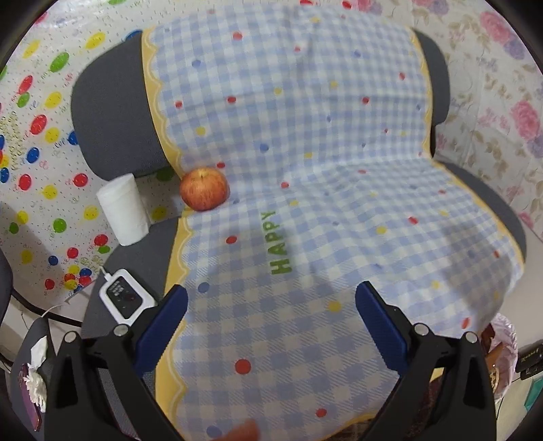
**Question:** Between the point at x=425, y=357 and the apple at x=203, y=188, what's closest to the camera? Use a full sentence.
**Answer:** Depth-wise, of the point at x=425, y=357 and the apple at x=203, y=188, the nearer is the point at x=425, y=357.

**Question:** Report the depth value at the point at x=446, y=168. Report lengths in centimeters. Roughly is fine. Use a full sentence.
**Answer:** From where the picture was taken, the point at x=446, y=168 is about 36 centimeters away.

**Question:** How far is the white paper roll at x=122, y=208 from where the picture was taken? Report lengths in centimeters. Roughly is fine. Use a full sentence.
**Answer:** The depth of the white paper roll at x=122, y=208 is 27 centimeters.

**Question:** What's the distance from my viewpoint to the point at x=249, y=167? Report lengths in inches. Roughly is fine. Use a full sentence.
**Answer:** From the viewpoint of this photo, the point at x=249, y=167 is 14 inches away.

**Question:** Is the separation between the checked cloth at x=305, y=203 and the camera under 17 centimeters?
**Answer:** No.

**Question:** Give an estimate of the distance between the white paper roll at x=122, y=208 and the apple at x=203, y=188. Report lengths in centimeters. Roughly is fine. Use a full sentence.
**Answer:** The distance of the white paper roll at x=122, y=208 from the apple at x=203, y=188 is about 14 centimeters.

